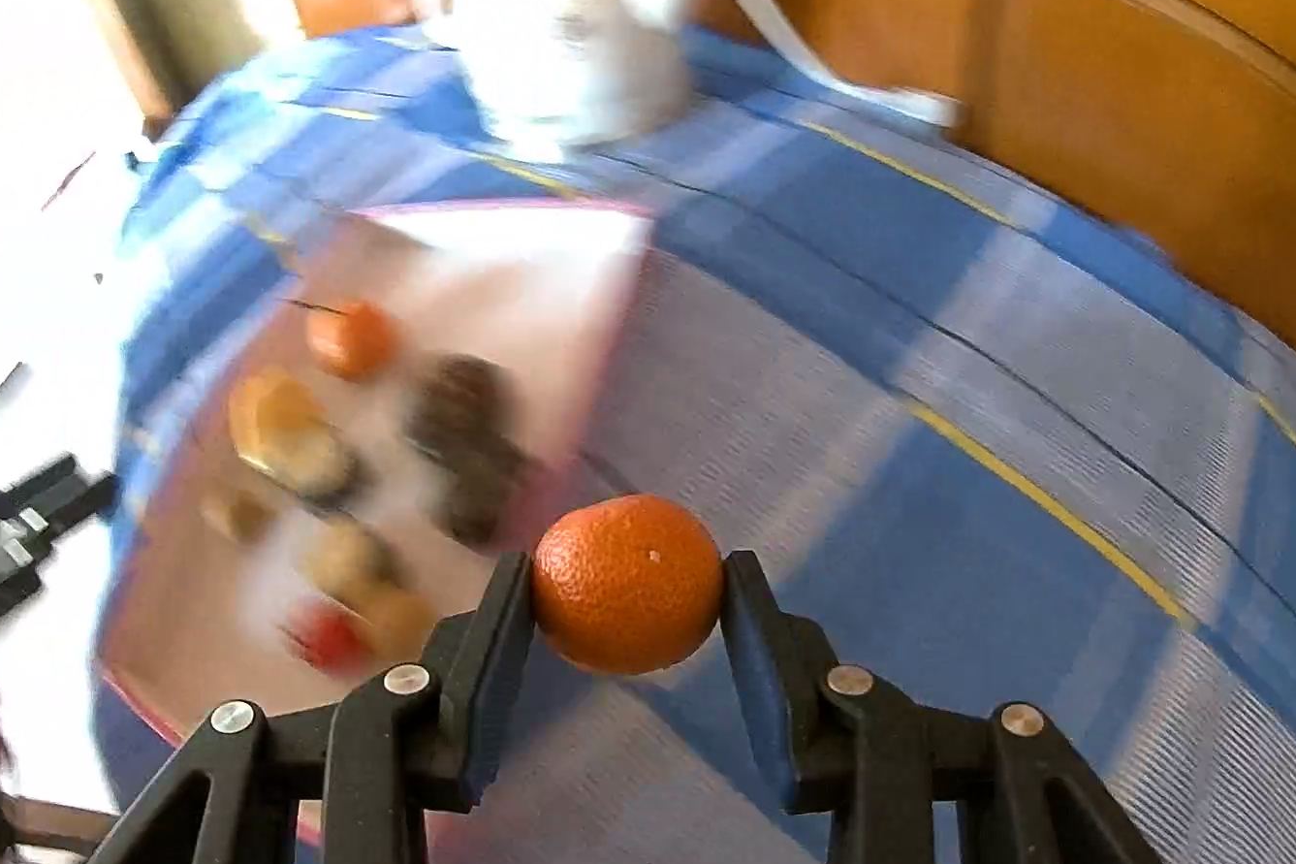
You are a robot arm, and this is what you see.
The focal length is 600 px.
Query: Cropping slivers off the image's lower edge, which object is lost sooner, the tangerine seen at (625, 576) or the white kettle seen at (566, 12)?
Result: the tangerine
Query: The blue checked cloth seen at (986, 440) never gets reached by a sideways scan starting at the image centre if the scan goes which way, right or left?
Result: left
Query: With y measured downward from the top of the image, whose center has the higher y number, the tangerine seen at (625, 576) or the white kettle seen at (566, 12)?
Result: the tangerine
